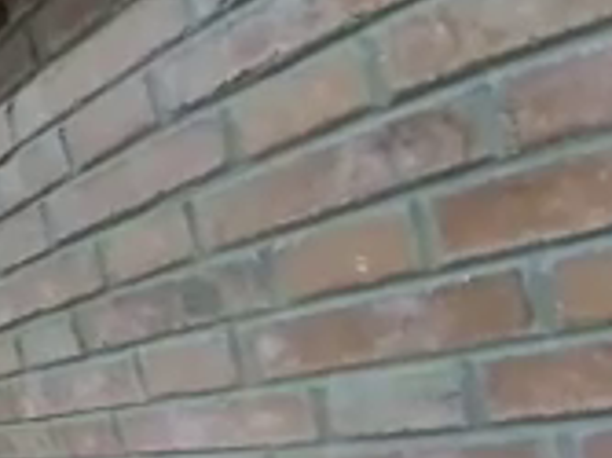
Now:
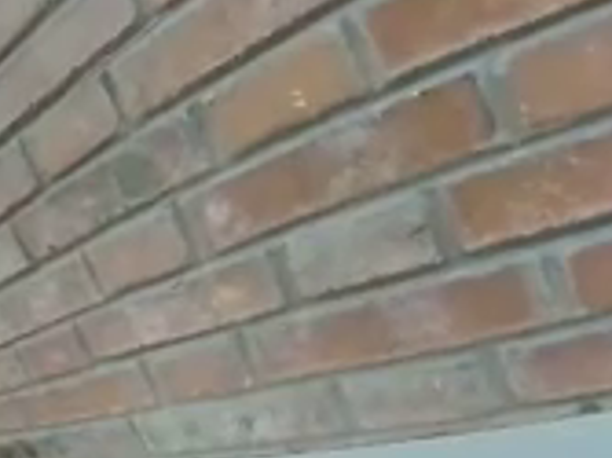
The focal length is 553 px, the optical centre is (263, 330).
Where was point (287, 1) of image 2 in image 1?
[365, 177]
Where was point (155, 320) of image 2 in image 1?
[193, 428]
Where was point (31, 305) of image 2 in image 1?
[74, 389]
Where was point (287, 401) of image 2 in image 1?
out of view
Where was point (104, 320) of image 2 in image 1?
[143, 418]
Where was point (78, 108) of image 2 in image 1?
[157, 226]
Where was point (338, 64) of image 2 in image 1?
[402, 240]
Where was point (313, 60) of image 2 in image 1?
[380, 232]
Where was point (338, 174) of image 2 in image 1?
[386, 334]
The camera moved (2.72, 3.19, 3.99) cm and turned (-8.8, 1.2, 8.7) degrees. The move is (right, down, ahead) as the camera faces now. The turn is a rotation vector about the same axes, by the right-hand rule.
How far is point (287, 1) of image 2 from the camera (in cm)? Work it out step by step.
In image 1: (365, 177)
Lens distortion: too large to triangulate
Depth by eye ≈ 30.7 cm
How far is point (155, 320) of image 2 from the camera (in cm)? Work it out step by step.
In image 1: (193, 428)
Lens distortion: small
Corrected for the turn = (193, 428) rotated by (8.8, -1.2, -8.7) degrees = (192, 353)
Parallax in x = 192 - 155 = 37 px
Pixels from centre = 192 - 263 = -71 px
Depth = (focal length * move right - pixels from centre * move ahead) / parallax = (553 * 2.72 - (-71) * 3.99) / 37 = (1504.16 - (-283.29)) / 37 = 1787.45 / 37 = 48.3 cm
